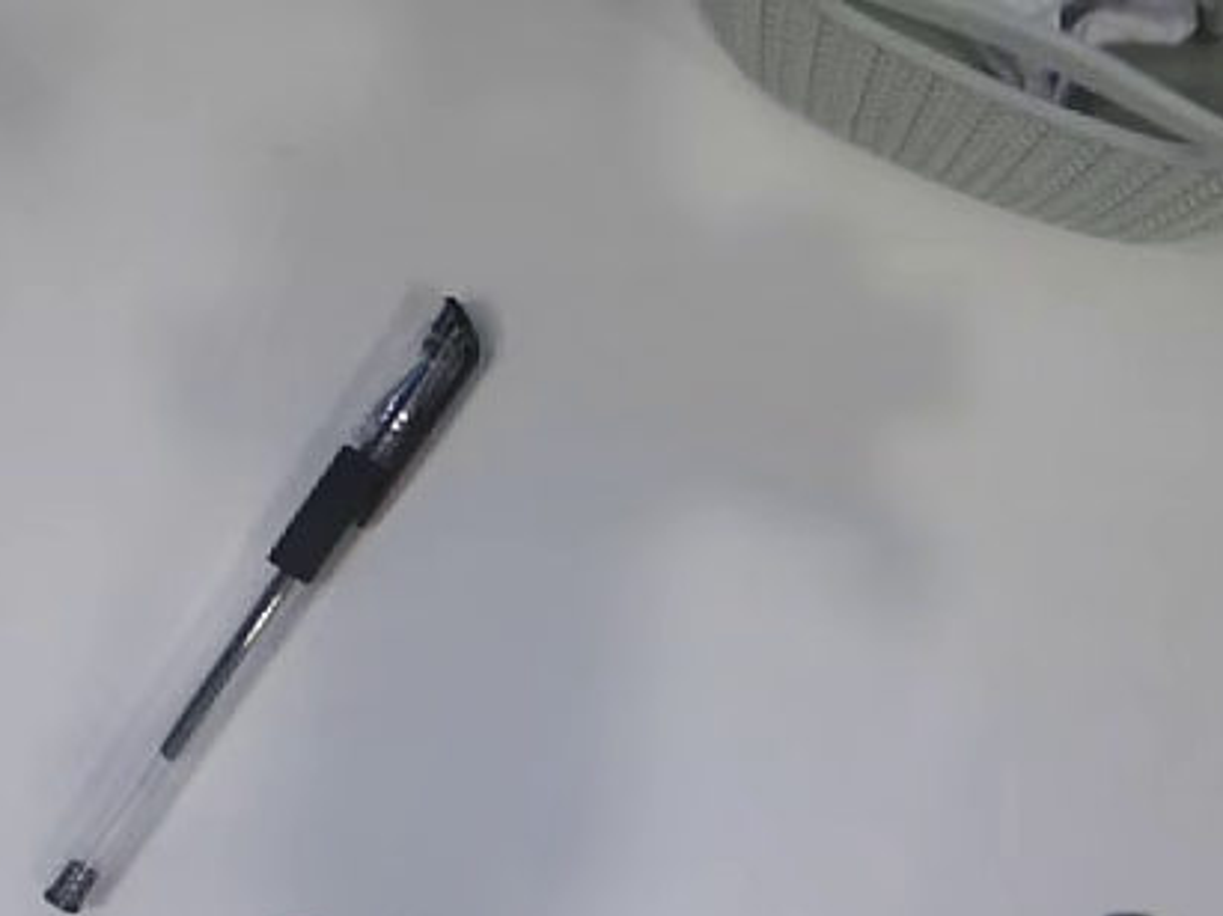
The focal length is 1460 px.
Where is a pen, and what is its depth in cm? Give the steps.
Location: (388, 444)
Opposite edges: (57, 904), (472, 323)
Apparent span = √((472 − 57)² + (904 − 323)²) = 714 px
True span ≈ 14.7 cm
Distance from the camera = focal length × true span / apparent span = 1460 × 14.7 / 714 = 30.1 cm
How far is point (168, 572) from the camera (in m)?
0.310
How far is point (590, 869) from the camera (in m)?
0.313
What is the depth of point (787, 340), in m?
0.319
